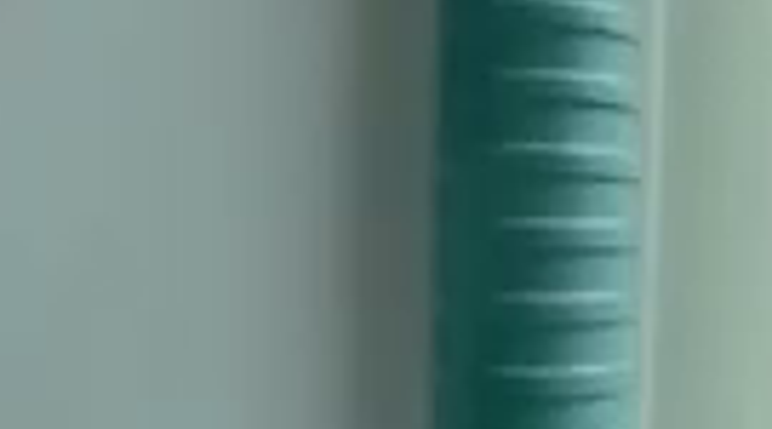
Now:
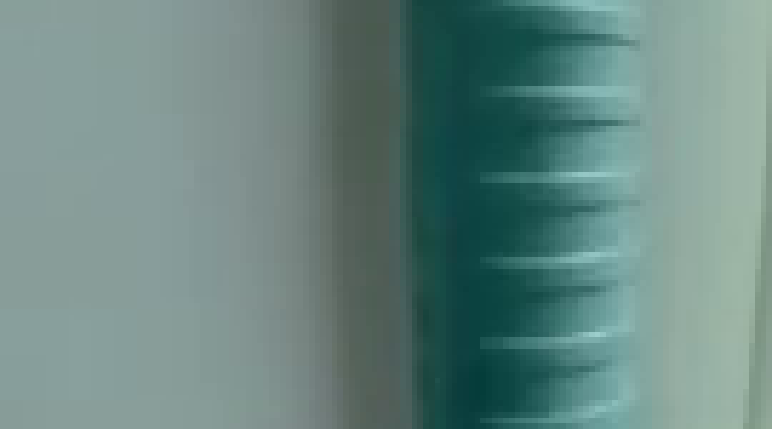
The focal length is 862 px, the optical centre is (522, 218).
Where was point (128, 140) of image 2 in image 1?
[143, 193]
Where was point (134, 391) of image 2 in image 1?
out of view
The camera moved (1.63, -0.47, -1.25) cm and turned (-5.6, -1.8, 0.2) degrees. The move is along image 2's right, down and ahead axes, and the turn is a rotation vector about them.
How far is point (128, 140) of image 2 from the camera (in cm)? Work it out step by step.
Same point in image 1: (143, 193)
Lens distortion: too large to triangulate
Depth ≈ 20.6 cm
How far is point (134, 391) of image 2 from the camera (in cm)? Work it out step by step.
Same point in image 1: out of view, so can't triangulate
Depth ≈ 21.5 cm
